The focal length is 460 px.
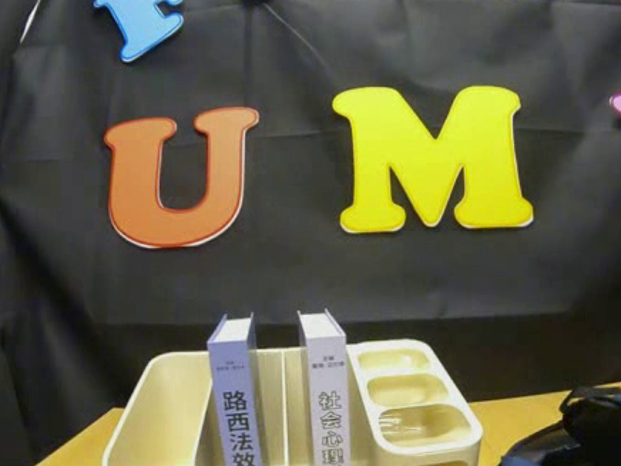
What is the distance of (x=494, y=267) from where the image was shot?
72.6 cm

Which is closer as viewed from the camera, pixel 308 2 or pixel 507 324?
pixel 507 324

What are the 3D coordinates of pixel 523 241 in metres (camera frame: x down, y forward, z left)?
(0.007, 0.721, -0.368)

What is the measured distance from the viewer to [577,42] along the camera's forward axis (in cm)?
73.1

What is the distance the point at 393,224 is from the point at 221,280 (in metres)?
0.318

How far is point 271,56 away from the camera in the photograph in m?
0.839

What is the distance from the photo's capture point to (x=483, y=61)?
2.550ft

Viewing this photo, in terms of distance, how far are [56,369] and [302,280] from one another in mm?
555

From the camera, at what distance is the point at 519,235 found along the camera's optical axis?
0.725 meters

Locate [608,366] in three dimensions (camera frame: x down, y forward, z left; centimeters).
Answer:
(27.6, 71.2, -59.3)

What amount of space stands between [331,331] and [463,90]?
0.623 metres

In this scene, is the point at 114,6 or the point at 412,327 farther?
the point at 114,6

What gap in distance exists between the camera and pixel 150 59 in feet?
2.833

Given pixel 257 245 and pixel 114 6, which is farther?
pixel 114 6

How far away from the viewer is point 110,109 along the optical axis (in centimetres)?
84.6

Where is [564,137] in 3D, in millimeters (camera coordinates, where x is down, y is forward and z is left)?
(-216, 723, -463)

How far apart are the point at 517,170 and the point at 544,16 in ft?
1.395

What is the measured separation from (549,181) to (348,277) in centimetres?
41.2

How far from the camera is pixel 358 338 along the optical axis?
735 mm

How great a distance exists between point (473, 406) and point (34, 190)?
0.976 meters

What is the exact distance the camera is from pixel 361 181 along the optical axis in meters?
0.779
